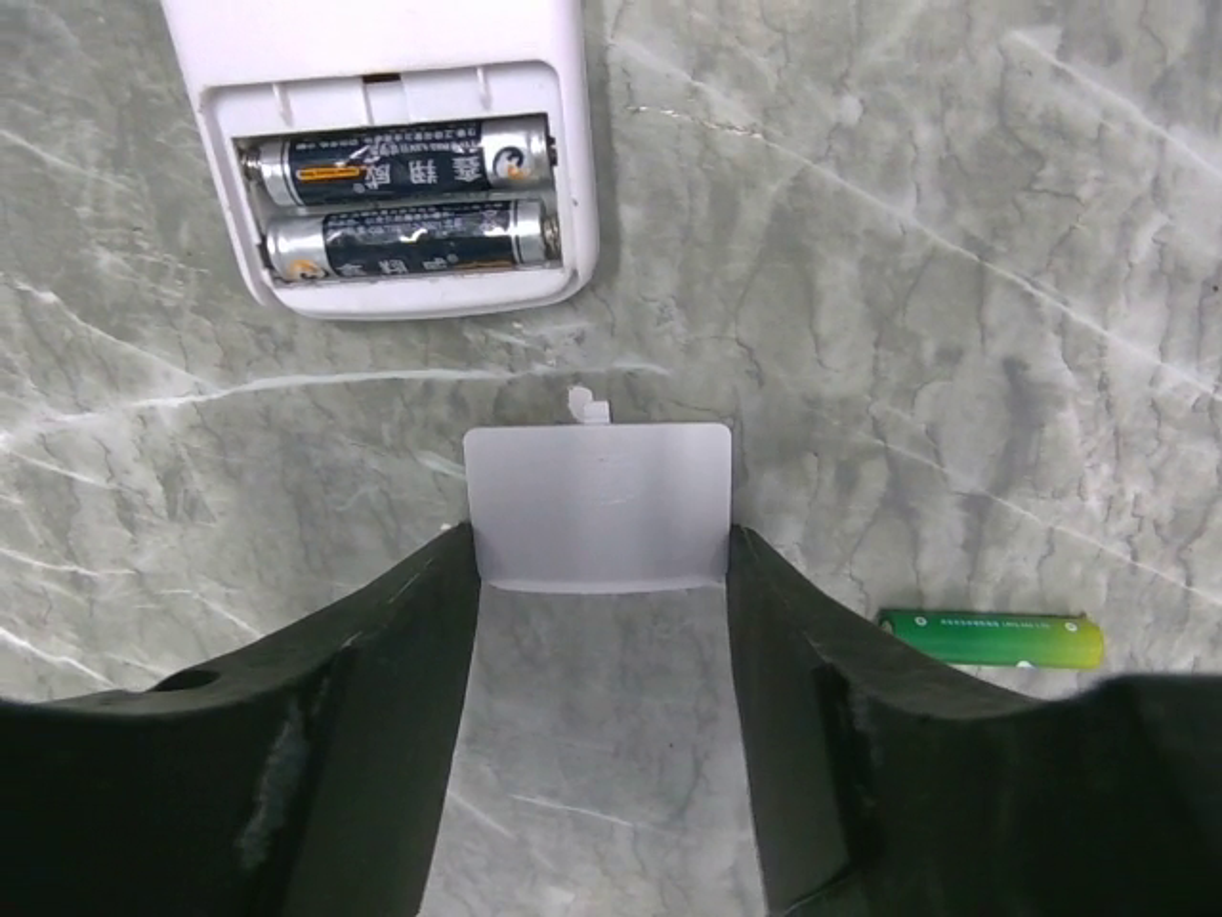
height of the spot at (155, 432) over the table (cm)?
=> About 0 cm
